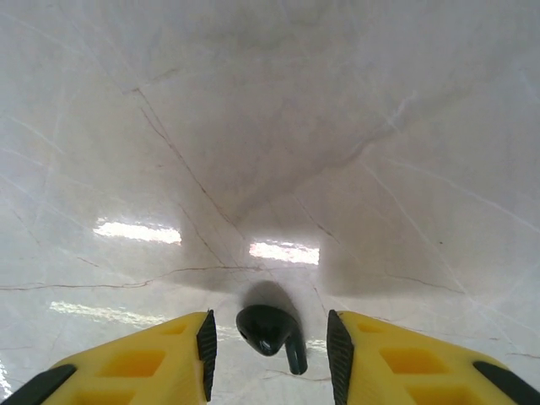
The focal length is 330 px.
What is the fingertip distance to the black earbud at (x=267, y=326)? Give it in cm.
0.7 cm
